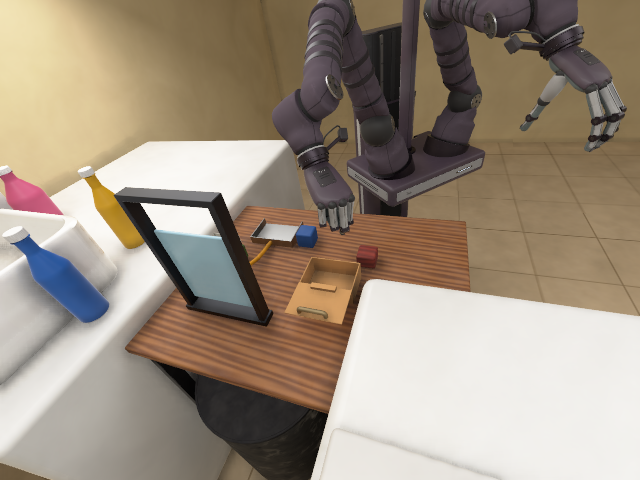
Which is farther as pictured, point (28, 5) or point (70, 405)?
point (28, 5)

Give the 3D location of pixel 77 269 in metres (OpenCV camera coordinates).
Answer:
(-0.532, 0.065, 0.644)

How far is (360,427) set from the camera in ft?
1.430

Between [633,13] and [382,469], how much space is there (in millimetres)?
3332

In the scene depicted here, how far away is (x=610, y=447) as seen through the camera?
1.245 feet

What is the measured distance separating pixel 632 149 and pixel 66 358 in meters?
3.784

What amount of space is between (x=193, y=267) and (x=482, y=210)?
2.086 meters

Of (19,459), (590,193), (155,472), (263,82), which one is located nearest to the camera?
(19,459)

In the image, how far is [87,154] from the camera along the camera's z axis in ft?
4.870

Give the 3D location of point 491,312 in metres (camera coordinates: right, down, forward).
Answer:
(0.321, 0.136, 0.550)

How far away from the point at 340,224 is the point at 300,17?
2957mm

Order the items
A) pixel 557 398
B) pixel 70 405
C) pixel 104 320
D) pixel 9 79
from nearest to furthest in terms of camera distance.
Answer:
1. pixel 557 398
2. pixel 70 405
3. pixel 104 320
4. pixel 9 79

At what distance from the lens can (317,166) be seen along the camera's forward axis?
1.863 ft

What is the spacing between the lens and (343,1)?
2.239 feet

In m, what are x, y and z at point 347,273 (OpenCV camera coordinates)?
(0.071, 0.087, 0.760)

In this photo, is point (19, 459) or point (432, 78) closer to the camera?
point (19, 459)

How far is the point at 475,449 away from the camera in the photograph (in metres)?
0.397

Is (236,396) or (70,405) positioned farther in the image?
(236,396)

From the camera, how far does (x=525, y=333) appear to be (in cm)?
51.0

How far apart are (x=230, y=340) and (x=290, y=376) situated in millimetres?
171

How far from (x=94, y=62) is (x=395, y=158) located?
158.9cm

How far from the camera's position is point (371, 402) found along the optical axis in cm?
46.0

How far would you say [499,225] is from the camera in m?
1.974
